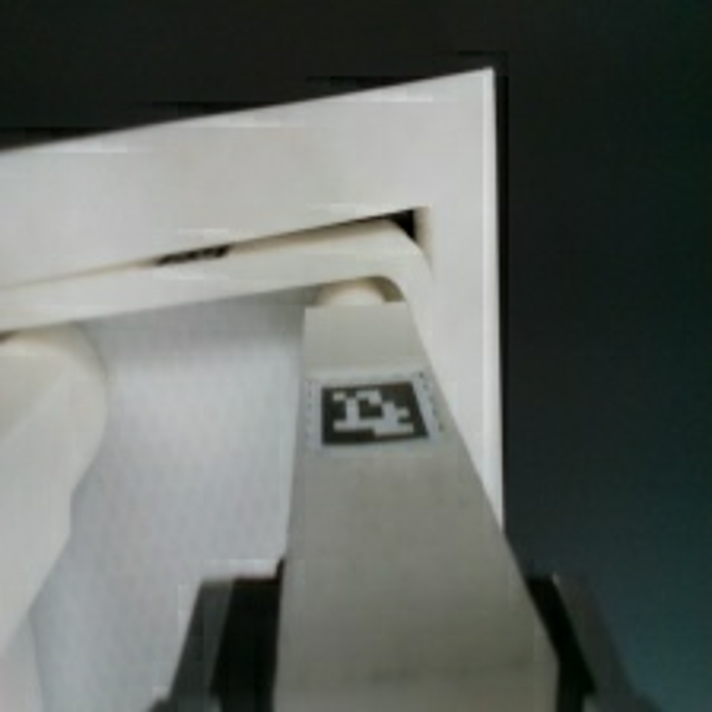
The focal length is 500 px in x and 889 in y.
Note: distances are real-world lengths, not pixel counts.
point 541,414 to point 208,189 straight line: 13.0 cm
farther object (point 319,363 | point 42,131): point 42,131
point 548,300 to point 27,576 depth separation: 5.8 cm
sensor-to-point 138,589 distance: 18.6 cm
